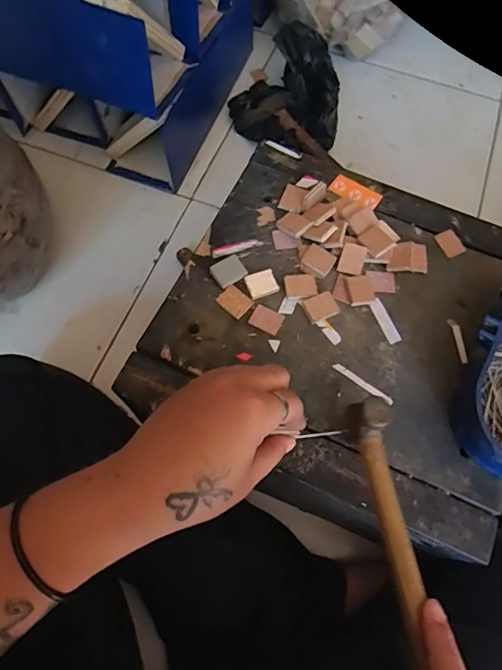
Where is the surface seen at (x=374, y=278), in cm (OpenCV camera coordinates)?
(10.2, -4.7, 36.9)

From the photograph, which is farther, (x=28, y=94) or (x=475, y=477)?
(x=28, y=94)

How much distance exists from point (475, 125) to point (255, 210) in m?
0.558

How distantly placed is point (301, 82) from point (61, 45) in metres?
0.359

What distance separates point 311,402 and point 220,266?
0.129m

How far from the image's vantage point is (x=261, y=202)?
1.300ft

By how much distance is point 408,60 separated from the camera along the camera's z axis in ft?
2.576

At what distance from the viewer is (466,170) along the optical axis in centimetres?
70.3

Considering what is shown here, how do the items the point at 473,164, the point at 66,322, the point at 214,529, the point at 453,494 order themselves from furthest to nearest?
the point at 473,164, the point at 66,322, the point at 214,529, the point at 453,494

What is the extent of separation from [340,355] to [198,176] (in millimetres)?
446

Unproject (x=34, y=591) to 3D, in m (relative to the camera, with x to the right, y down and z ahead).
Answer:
(-0.106, 0.126, 0.220)

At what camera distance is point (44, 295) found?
57.4cm

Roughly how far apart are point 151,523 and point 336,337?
193 mm

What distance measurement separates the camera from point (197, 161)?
26.86 inches

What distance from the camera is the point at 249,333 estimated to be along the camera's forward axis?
0.345 metres

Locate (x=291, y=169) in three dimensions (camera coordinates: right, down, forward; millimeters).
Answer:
(37, -153, 414)

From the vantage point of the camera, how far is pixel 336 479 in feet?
1.001

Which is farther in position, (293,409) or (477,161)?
(477,161)

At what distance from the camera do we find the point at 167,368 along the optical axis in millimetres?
333

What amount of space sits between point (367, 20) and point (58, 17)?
47.6 centimetres

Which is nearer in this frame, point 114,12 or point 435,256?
point 435,256

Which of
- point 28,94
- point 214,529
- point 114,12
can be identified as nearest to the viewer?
point 214,529

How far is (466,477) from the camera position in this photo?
1.011 ft
